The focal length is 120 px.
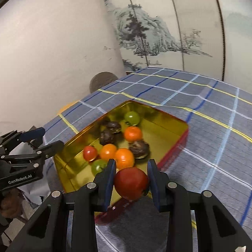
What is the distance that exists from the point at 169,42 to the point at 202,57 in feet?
1.337

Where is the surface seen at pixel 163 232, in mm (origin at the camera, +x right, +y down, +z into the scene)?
(52, 151, 113)

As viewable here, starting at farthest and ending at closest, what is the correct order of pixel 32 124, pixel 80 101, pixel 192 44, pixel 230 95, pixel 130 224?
pixel 32 124
pixel 192 44
pixel 80 101
pixel 230 95
pixel 130 224

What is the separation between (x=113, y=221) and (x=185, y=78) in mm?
556

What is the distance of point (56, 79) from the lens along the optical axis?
4.204 ft

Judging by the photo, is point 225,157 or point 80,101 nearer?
point 225,157

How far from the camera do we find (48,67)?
1146mm

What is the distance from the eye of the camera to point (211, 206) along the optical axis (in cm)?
4.5

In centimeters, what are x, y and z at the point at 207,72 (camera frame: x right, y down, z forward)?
(62.9, -43.4, 72.0)

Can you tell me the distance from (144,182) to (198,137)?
19.3 centimetres

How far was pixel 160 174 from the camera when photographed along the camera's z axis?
8.7 cm

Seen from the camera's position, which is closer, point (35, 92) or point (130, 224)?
point (130, 224)

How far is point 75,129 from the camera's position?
13.86 inches

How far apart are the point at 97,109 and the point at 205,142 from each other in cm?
33.5

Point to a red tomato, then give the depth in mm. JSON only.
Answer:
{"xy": [131, 183], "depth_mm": 90}

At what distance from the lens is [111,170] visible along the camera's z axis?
0.312 feet

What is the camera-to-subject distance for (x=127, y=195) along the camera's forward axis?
0.295 feet

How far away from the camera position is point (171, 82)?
0.448 meters
